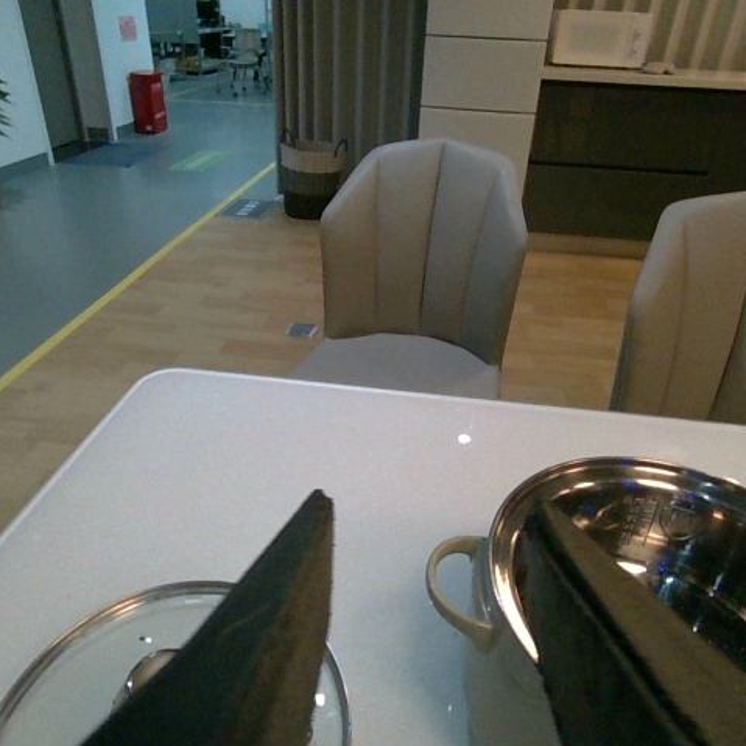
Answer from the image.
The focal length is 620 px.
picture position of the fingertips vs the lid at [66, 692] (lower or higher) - higher
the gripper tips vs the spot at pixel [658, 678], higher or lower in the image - higher
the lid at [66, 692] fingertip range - 44.2 centimetres
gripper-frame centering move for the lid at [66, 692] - 22.2 centimetres to the left / 33.3 centimetres down
